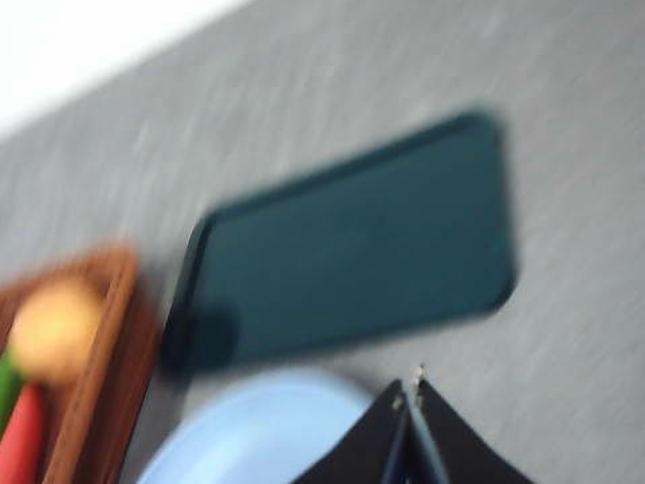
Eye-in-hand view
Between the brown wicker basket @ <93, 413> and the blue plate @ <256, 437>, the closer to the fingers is the blue plate.
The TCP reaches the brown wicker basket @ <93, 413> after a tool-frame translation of 19.0 cm left, 13.6 cm down and 20.7 cm forward.
